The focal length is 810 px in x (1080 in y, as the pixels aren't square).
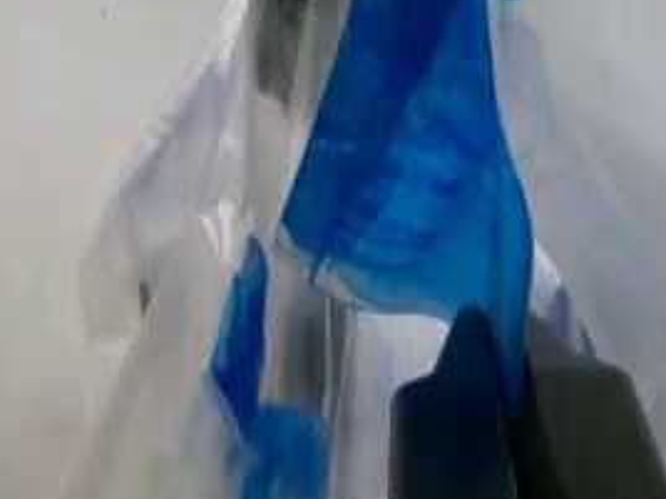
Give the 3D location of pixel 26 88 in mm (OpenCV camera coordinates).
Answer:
(-144, -56, 401)

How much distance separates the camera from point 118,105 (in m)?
0.382

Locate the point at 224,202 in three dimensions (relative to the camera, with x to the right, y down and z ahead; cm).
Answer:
(-4.2, -1.3, 33.0)

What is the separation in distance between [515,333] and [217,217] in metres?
0.222

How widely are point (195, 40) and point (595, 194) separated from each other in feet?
0.579

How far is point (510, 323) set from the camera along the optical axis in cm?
12.5

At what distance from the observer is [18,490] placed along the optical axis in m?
0.449

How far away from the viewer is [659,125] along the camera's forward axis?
29.3 centimetres

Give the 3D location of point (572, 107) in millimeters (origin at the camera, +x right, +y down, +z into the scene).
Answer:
(92, -40, 305)

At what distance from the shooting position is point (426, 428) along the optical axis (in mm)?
109

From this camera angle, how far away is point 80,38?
1.261ft

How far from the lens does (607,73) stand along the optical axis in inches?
11.72

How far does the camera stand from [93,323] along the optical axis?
39.0cm

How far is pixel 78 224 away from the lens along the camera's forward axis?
40.2 cm
